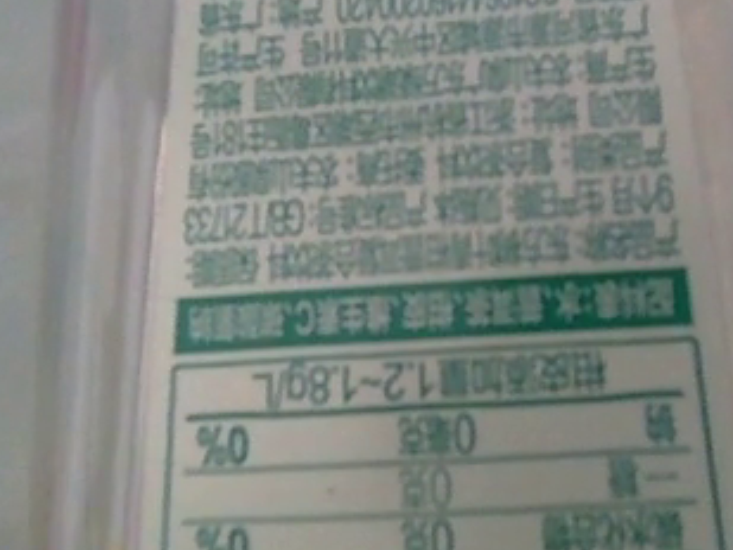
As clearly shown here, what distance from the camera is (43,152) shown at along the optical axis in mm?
273

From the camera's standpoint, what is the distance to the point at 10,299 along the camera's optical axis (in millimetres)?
265

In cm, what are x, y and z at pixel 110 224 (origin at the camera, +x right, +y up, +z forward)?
(-6.4, 1.3, 24.8)

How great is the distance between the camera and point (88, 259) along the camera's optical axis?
0.821ft

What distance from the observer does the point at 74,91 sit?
26.9cm

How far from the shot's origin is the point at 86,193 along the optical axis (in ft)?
0.842

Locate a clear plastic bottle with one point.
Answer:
(475, 129)

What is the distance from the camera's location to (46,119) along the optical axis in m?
0.276

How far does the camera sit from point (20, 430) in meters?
0.251

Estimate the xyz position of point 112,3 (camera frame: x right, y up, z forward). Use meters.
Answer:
(-0.070, 0.076, 0.269)

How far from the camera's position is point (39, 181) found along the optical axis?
0.271 metres
